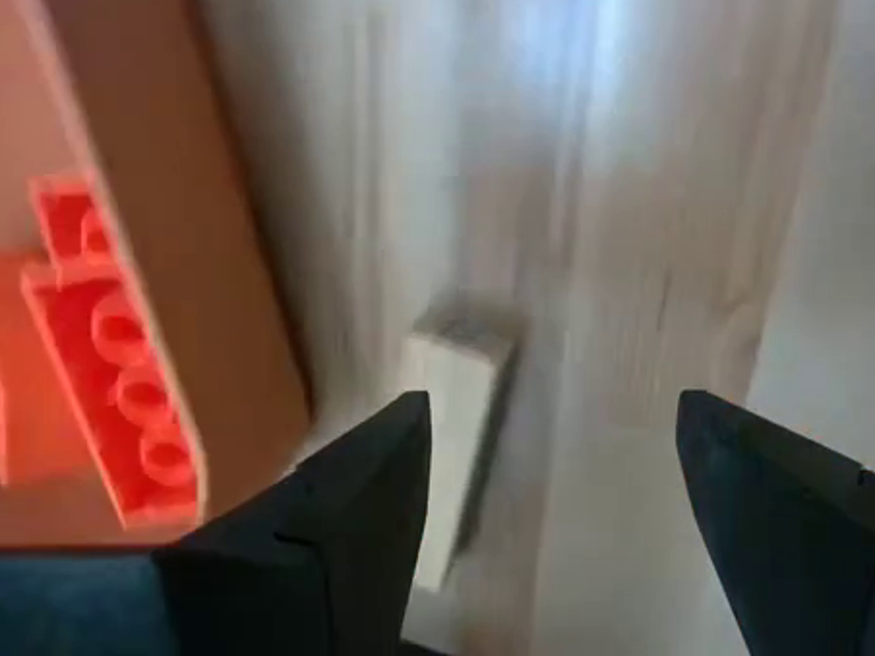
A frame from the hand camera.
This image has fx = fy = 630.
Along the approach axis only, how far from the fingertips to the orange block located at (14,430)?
0.044 m.

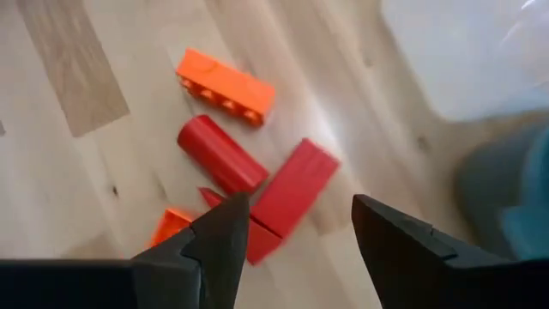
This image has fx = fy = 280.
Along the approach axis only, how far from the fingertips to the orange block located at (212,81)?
0.090 m.

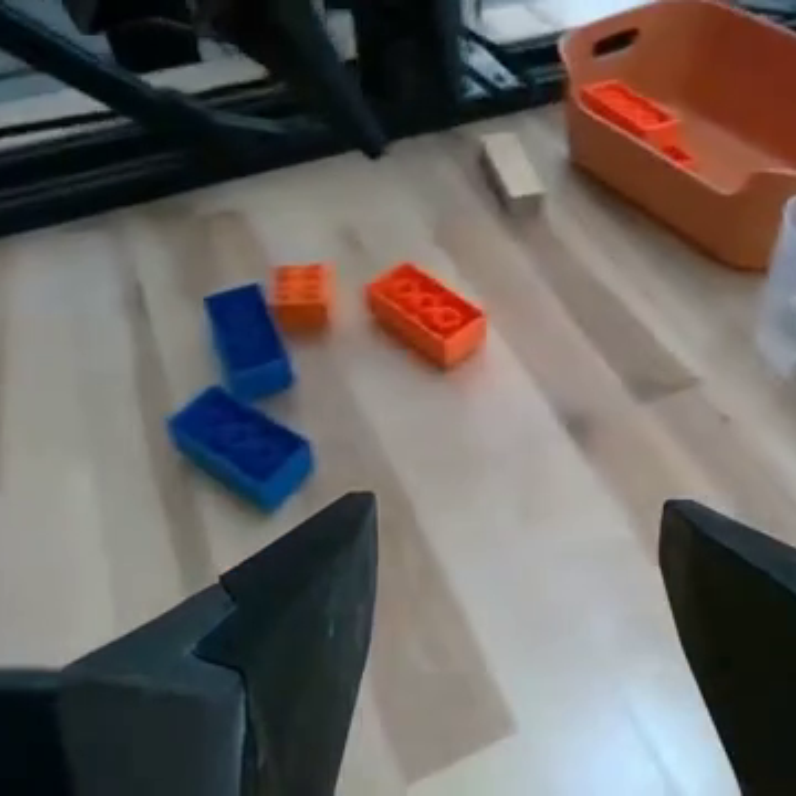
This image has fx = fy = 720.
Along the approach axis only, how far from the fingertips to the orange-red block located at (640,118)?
0.406 m.

